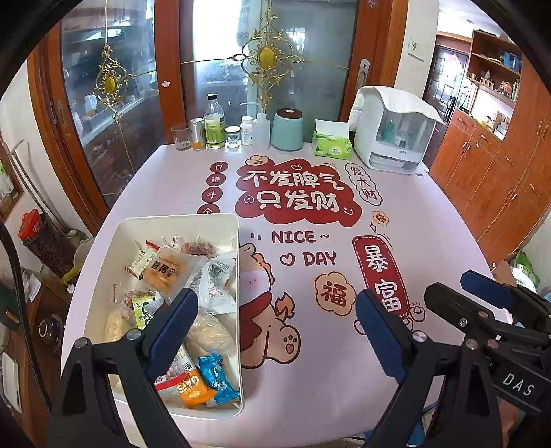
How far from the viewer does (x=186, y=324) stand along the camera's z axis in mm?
93

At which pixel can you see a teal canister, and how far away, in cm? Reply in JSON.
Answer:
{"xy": [287, 129], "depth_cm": 62.0}

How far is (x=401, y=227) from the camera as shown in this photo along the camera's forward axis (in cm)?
47.7

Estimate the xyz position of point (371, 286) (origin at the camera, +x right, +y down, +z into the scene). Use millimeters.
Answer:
(186, 100, 367)

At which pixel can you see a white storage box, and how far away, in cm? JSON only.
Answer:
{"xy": [392, 138], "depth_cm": 55.9}

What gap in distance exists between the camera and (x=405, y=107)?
45.8 centimetres

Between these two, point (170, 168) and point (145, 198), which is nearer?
point (145, 198)

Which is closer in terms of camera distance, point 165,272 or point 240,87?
point 165,272

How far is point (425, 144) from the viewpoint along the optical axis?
555 mm

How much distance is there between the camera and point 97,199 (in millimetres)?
892

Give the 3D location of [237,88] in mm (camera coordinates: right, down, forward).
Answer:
(-128, -501, 600)

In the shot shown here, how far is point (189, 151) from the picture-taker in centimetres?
66.0

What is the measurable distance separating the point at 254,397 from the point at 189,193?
18.71 inches

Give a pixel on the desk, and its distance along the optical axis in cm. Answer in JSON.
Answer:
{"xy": [326, 389], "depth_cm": 24.6}

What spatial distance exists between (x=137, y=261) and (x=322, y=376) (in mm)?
381

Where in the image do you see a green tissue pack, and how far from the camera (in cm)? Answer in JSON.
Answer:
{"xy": [332, 145], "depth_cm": 63.7}

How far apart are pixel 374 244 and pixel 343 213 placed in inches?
4.23

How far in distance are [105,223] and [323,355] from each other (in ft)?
1.907

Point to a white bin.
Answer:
(237, 262)

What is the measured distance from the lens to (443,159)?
1.552 meters

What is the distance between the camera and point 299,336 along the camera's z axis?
305mm

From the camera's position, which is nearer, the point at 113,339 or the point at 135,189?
the point at 113,339

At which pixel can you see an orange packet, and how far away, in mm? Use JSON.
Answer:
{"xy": [193, 389], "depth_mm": 195}
